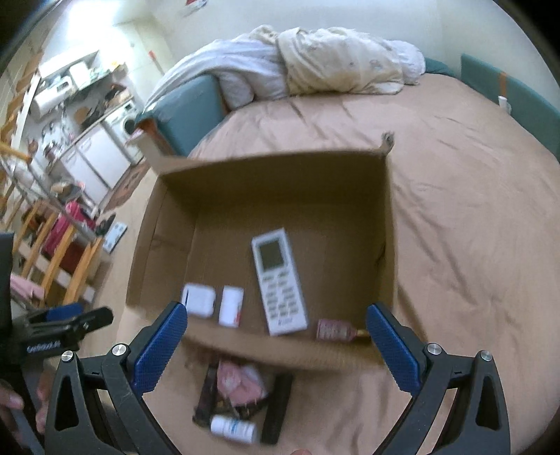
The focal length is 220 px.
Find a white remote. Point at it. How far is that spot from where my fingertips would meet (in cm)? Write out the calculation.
Where the fingertips would meet: pixel (280, 302), depth ≈ 12.9 cm
White remote: pixel (280, 280), depth ≈ 24.3 cm
Forward = object depth - fingertip depth = 24.3 - 12.9 = 11.4 cm
Right of the fingertips ≈ 0.1 cm
Down from the fingertips ≈ 0.6 cm
Straight-line distance = √(forward² + right² + down²) = √(11.4² + 0.1² + 0.6²) = 11.4 cm
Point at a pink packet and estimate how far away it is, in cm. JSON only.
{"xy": [238, 381], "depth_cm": 17.9}
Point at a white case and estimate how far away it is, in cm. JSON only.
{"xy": [198, 300], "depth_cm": 26.9}
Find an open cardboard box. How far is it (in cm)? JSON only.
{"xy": [273, 174], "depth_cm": 23.1}
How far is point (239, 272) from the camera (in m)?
0.28
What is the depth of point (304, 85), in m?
0.71
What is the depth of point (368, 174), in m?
0.20
